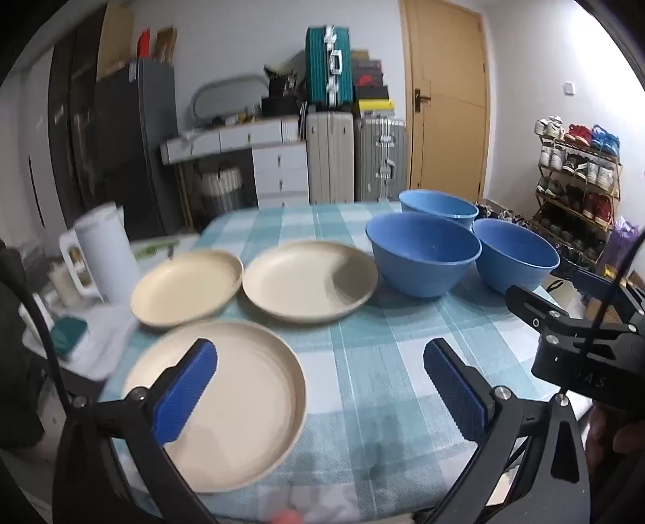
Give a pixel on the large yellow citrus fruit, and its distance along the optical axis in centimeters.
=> no large yellow citrus fruit in view
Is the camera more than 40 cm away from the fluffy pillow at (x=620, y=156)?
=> fluffy pillow not found
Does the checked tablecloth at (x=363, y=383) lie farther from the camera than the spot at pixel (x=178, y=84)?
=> no
